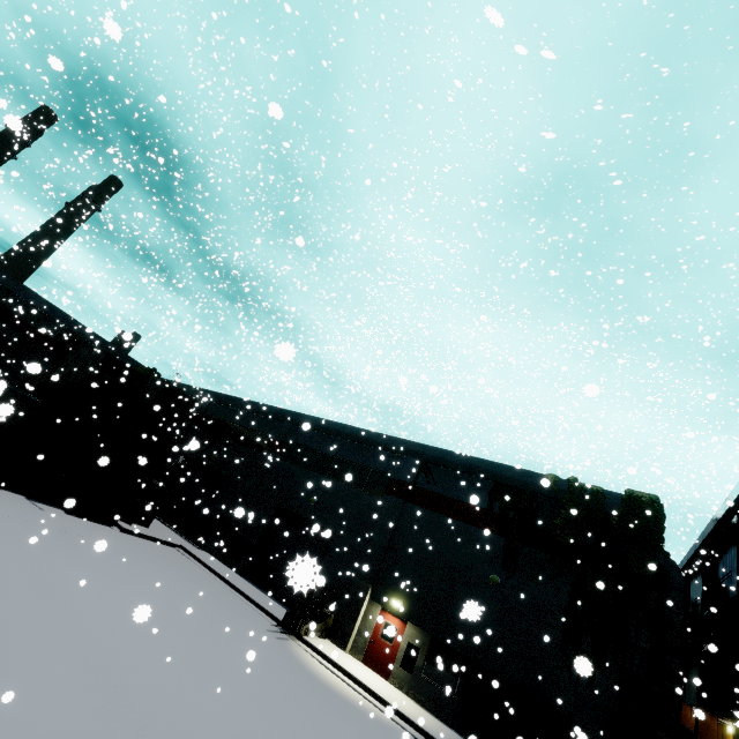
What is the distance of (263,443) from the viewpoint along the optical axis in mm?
28406

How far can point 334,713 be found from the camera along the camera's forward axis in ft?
37.5

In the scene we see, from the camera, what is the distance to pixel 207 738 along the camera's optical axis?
753cm

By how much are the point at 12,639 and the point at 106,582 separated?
18.3 feet

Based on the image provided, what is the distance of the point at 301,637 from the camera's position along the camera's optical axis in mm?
16438

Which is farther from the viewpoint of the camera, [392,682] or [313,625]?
[392,682]

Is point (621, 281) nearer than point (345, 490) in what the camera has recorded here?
Yes

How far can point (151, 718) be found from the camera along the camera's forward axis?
288 inches

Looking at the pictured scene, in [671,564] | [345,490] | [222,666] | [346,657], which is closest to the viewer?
[222,666]

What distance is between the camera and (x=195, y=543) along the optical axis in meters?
25.5

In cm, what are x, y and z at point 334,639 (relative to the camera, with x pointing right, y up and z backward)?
(-171, -1305, -1789)

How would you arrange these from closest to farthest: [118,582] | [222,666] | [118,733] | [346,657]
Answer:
[118,733] < [222,666] < [118,582] < [346,657]

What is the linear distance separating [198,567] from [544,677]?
57.1 feet

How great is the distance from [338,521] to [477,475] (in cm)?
849

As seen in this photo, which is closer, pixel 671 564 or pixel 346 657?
pixel 671 564

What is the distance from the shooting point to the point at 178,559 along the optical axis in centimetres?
2020

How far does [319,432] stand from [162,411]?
1097cm

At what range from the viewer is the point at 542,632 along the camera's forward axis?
14867mm

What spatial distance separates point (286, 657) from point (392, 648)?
17.6 feet

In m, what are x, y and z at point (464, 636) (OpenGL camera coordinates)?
(4.10, -11.50, -15.89)

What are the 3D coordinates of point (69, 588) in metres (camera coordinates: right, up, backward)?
(-8.83, -6.45, -10.89)

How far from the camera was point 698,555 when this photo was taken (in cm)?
2952

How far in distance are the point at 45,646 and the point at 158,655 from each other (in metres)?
2.80
